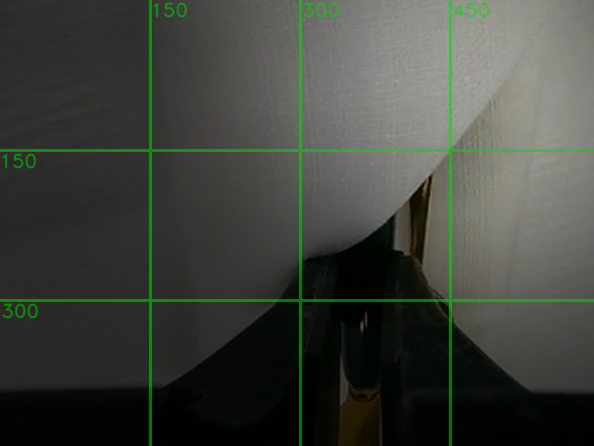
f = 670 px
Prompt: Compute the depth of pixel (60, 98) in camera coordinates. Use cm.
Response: 16

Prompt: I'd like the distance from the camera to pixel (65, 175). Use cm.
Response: 17

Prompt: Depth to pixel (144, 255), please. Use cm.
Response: 18

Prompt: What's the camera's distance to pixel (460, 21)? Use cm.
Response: 14

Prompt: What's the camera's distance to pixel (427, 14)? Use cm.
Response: 14

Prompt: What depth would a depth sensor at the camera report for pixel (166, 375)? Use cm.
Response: 21

